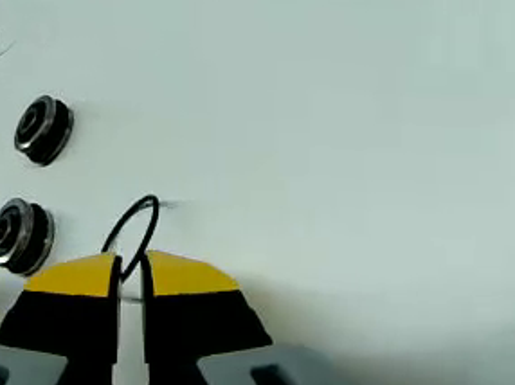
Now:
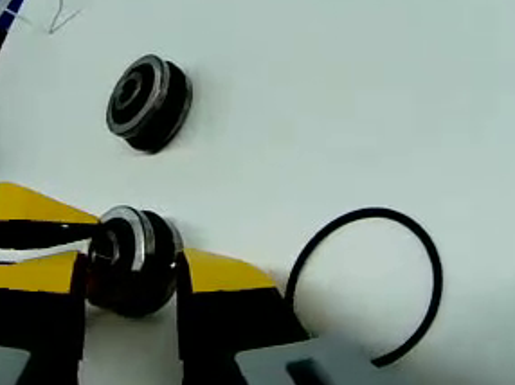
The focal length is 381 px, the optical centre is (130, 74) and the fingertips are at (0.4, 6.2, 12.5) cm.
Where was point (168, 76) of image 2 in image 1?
[54, 111]
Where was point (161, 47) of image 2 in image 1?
[62, 86]
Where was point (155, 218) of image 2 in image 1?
[38, 209]
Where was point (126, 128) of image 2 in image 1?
[25, 147]
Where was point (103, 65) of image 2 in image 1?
[20, 98]
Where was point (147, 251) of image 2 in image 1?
[27, 231]
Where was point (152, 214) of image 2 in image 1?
[36, 206]
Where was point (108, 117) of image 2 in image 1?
[15, 138]
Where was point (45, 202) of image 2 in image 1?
out of view
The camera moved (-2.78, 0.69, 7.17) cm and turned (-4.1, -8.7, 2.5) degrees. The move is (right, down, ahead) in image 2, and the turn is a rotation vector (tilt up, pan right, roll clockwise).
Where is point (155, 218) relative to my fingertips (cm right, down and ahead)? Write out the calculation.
Same point in image 1: (38, 209)
Lens distortion: too large to triangulate
Depth by eye ≈ 13.3 cm
Right of the camera ≈ 0.9 cm
Down from the camera ≈ 5.3 cm
From the fingertips = (right, down, depth) - fingertips = (0.9, 5.3, 13.3) - (0.4, 6.2, 12.5) = (0.5, -0.9, 0.8) cm
Would closing now pinch that exact spot? maybe
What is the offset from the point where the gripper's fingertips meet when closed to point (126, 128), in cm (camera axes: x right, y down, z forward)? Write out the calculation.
Same point in image 1: (25, 147)
Lens distortion: too large to triangulate
Depth by eye ≈ 16.6 cm
Right of the camera = (x - centre x) × depth / focal length = (126 - 130) × 16.6 / 381 = -0.2 cm
Down from the camera = (y - centre y) × depth / focal length = (128 - 74) × 16.6 / 381 = 2.4 cm
From the fingertips = (right, down, depth) - fingertips = (-0.2, 2.4, 16.6) - (0.4, 6.2, 12.5) = (-0.6, -3.8, 4.1) cm
Would closing now pinch that exact spot? no
